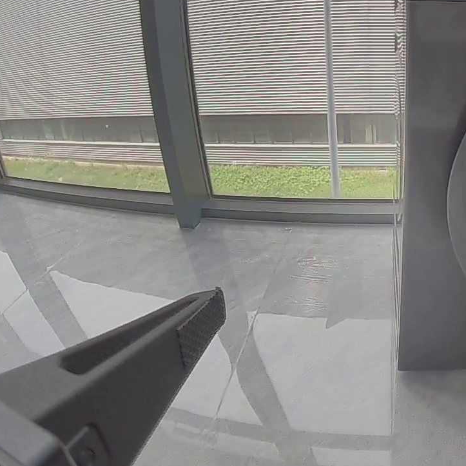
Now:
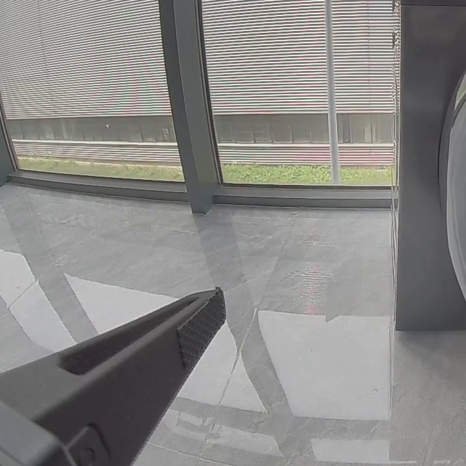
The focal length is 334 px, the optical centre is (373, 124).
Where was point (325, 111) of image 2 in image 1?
[324, 112]
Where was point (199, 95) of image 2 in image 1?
[184, 101]
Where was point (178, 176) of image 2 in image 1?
[165, 186]
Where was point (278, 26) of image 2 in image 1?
[270, 26]
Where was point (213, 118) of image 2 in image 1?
[201, 123]
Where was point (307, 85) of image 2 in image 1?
[306, 85]
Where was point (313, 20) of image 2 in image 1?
[310, 19]
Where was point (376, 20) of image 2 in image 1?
[378, 19]
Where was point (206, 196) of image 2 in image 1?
[194, 209]
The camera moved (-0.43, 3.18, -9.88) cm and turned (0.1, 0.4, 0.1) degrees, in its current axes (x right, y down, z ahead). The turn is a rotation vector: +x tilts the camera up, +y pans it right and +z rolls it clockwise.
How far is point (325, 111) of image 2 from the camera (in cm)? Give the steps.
Same point in image 1: (324, 112)
Lens distortion: small
With the camera's turn undone = (324, 112) rotated by (-0.1, -0.4, -0.1) degrees = (322, 113)
Disparity in x = 322 - 325 = -3 px, too small to triangulate
Depth by eye ≈ 124.0 cm
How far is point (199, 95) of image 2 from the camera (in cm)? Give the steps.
Same point in image 1: (184, 101)
Lens distortion: too large to triangulate
Depth by eye ≈ 116.5 cm
